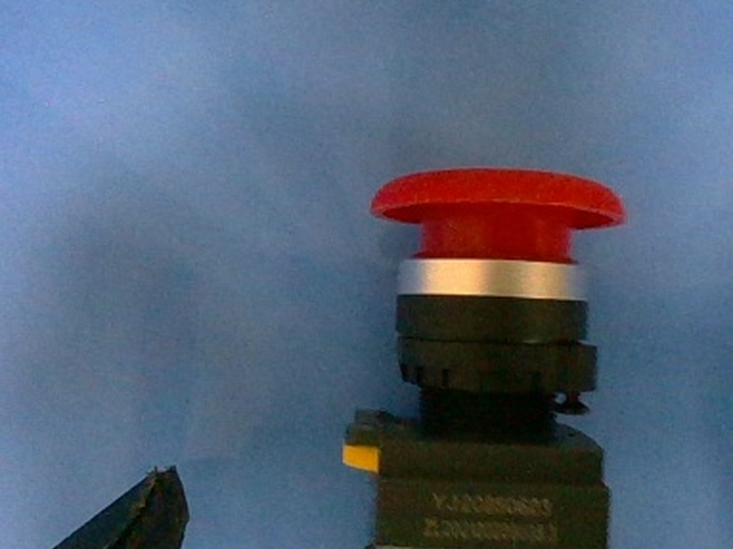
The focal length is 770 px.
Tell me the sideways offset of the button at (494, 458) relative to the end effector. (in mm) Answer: right 2
